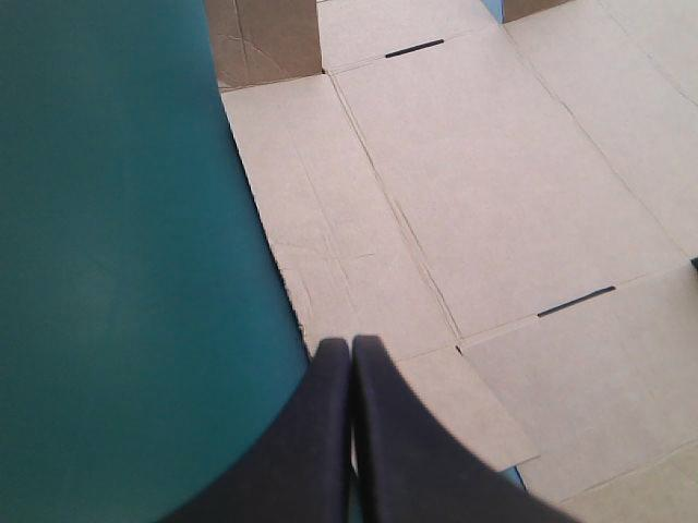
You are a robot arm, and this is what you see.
Who's farther from the camera here, the spot at pixel (448, 73) or the spot at pixel (515, 359)? Of the spot at pixel (448, 73) and the spot at pixel (515, 359), the one farther from the camera is the spot at pixel (448, 73).
How far away does the spot at pixel (561, 271) sit from the point where this was shot? Use mm. The camera is separated from the spot at pixel (561, 271) by 387 millimetres.
What is the distance between the camera and the spot at pixel (63, 446)? Use mm. In this image, the depth of the spot at pixel (63, 446) is roughly 343 millimetres.
